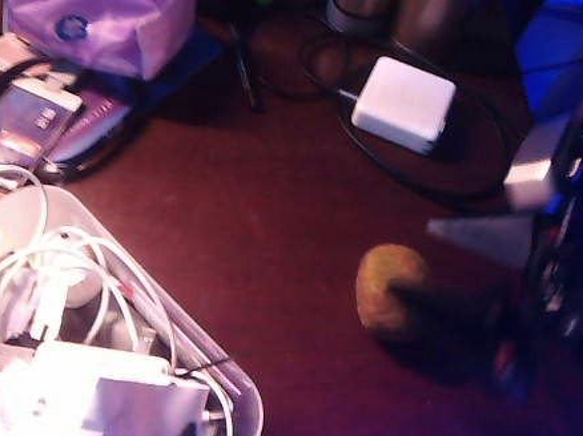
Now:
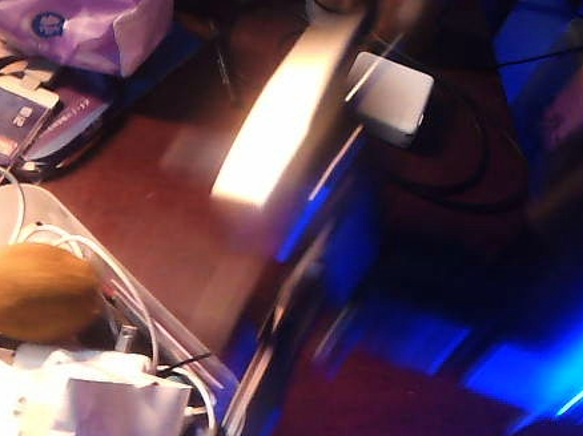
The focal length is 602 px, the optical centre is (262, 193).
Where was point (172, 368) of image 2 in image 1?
[190, 372]
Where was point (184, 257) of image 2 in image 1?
[202, 260]
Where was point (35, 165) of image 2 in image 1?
[57, 167]
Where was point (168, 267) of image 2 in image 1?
[186, 270]
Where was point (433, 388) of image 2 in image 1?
[451, 398]
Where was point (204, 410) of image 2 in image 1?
[221, 414]
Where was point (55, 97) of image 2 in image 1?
[77, 100]
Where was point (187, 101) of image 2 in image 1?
[207, 105]
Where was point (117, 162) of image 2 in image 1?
[137, 165]
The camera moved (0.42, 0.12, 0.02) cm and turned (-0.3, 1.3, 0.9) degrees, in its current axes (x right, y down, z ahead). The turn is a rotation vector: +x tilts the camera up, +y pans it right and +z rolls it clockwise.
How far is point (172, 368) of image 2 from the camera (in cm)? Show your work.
Same point in image 1: (190, 372)
Lens distortion: small
With the camera's turn undone = (190, 372) rotated by (0.3, -1.3, -0.9) degrees = (179, 370)
Parallax in x = 179 - 172 = 7 px, too small to triangulate
Depth by eye ≈ 36.2 cm
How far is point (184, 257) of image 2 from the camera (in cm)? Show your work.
Same point in image 1: (202, 260)
Lens distortion: small
With the camera's turn undone = (202, 260) rotated by (0.3, -1.3, -0.9) degrees = (189, 258)
Parallax in x = 189 - 184 = 5 px, too small to triangulate
Depth by eye ≈ 48.0 cm
